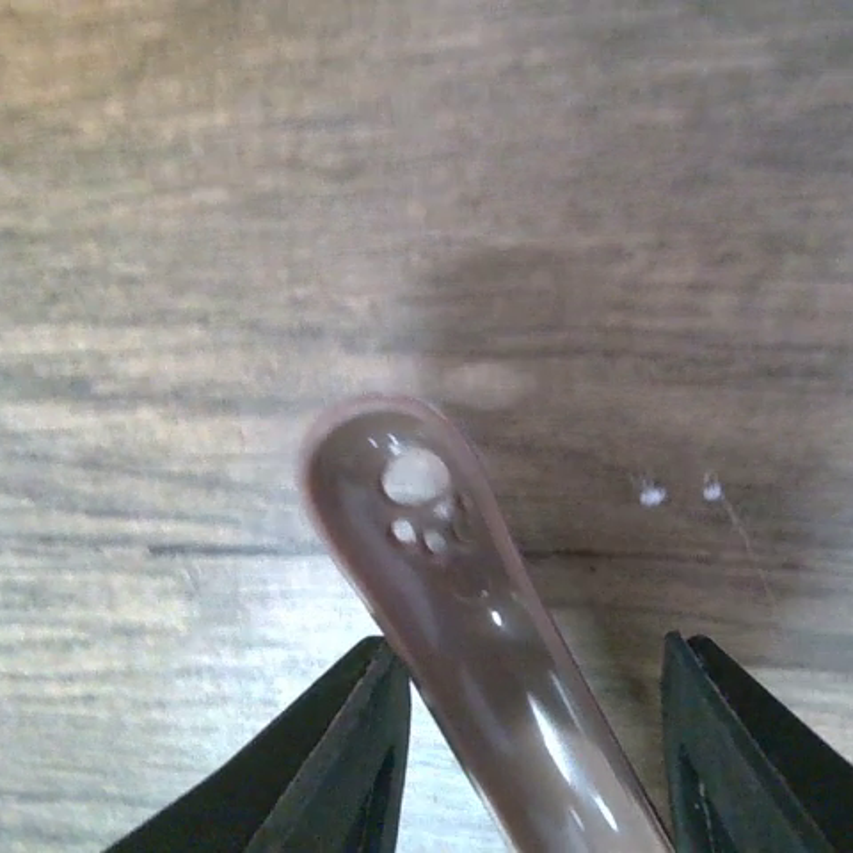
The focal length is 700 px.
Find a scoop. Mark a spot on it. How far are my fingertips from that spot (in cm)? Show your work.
Where the fingertips would meet: at (534, 676), depth ≈ 9.5 cm
Scoop: at (397, 487), depth ≈ 9.7 cm
Ahead = object depth − fingertip depth = 9.7 − 9.5 = 0.2 cm
Right of the fingertips ≈ -1.9 cm
Down from the fingertips ≈ -2.6 cm
Straight-line distance = √(ahead² + right² + down²) = √(0.2² + (-1.9)² + (-2.6)²) = 3.2 cm
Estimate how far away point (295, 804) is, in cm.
5.9
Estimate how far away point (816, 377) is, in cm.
8.9
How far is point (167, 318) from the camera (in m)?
0.10
